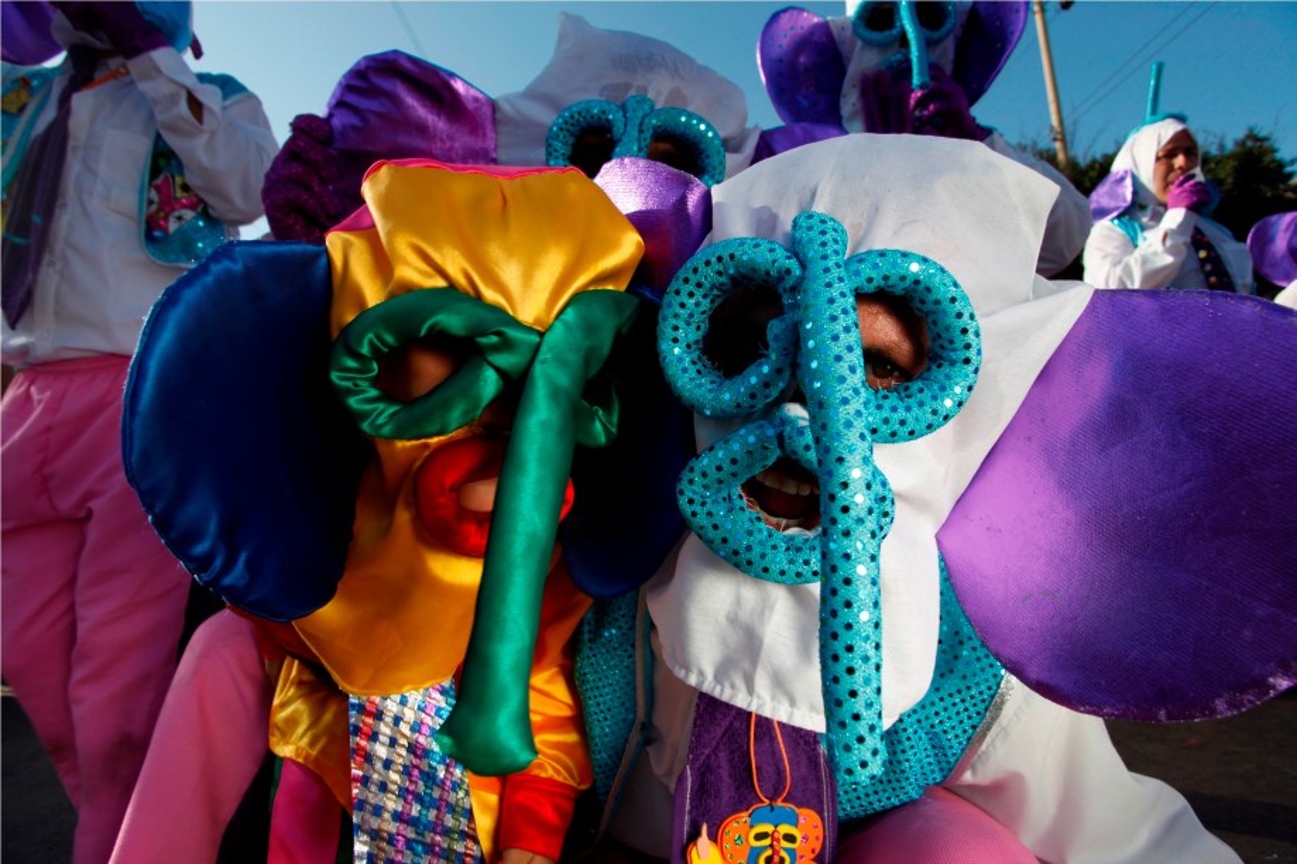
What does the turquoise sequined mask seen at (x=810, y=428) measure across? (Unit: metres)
My estimate is 0.141 metres.
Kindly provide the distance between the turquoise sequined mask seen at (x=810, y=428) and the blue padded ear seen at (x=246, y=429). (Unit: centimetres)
Just about 29.5 centimetres.
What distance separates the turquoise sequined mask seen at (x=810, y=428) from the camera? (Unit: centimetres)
Its depth is about 47.3 centimetres.
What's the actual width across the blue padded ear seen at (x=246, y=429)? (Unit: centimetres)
12.1 centimetres
